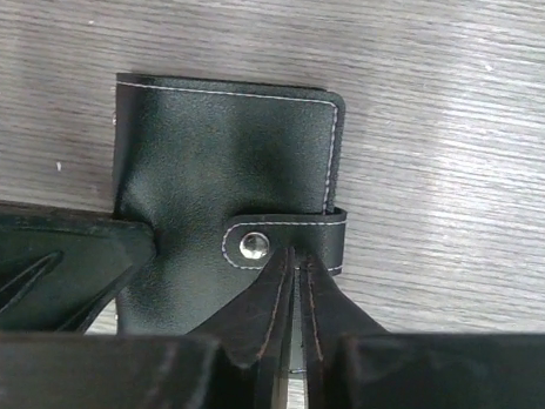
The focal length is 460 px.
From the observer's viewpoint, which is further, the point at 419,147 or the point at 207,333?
the point at 419,147

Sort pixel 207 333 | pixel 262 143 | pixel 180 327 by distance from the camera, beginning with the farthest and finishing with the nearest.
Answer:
1. pixel 180 327
2. pixel 262 143
3. pixel 207 333

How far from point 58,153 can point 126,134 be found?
0.106 feet

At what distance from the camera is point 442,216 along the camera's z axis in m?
0.167

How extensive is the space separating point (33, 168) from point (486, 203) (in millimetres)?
170

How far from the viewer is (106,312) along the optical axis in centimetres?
19.1

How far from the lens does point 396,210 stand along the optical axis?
16.9cm

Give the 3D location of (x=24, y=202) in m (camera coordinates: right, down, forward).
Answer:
(-0.095, -0.001, 0.182)

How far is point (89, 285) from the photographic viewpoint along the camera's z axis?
14.6 centimetres

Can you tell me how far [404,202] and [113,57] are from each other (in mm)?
117

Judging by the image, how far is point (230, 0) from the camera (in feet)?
0.519

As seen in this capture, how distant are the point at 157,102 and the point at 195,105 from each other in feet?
0.043

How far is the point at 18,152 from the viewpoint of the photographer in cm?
17.8

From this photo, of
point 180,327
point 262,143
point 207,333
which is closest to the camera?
point 207,333

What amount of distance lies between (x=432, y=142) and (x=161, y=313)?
118 mm

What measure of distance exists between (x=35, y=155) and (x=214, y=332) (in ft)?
0.421

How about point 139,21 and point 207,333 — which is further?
point 139,21

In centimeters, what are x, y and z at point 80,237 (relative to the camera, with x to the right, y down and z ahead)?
(-5.7, 1.0, 14.0)

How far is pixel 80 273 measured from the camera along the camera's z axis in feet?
0.466

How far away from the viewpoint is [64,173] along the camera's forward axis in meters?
0.178

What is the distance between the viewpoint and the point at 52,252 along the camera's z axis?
0.439ft

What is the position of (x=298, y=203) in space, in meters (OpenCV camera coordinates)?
(0.009, 0.000, 0.158)

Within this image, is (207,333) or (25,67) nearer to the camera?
(207,333)
